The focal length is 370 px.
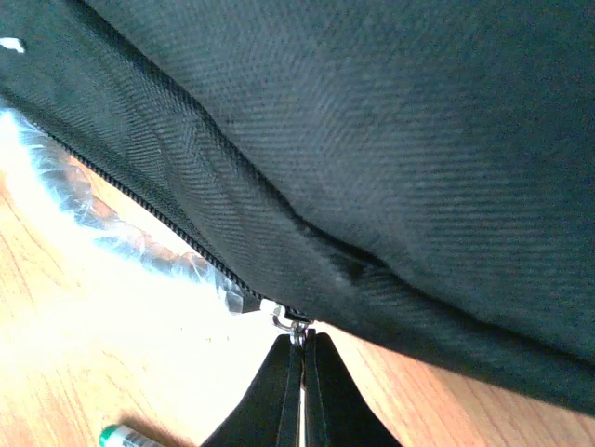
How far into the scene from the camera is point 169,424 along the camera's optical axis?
6.06 inches

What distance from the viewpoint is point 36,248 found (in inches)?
7.11

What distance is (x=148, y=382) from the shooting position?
15.8cm

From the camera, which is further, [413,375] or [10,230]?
[10,230]

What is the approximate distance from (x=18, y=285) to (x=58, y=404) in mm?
63

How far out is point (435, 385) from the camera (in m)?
0.120

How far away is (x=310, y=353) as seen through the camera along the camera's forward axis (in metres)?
0.080

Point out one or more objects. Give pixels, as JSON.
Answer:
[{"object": "zipper track", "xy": [140, 199]}]

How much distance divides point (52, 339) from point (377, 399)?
0.157 meters

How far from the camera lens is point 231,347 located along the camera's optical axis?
145 millimetres

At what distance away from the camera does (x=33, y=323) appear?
0.181 m

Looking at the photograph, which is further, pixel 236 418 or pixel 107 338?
pixel 107 338

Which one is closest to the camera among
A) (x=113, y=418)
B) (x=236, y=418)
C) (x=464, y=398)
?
(x=236, y=418)

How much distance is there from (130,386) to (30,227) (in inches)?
3.74

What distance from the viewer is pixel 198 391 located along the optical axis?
0.150 metres

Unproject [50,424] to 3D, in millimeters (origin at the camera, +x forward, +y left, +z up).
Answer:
(177, 121, -99)

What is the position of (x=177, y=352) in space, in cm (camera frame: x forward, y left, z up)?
(15.3, 5.1, -5.5)
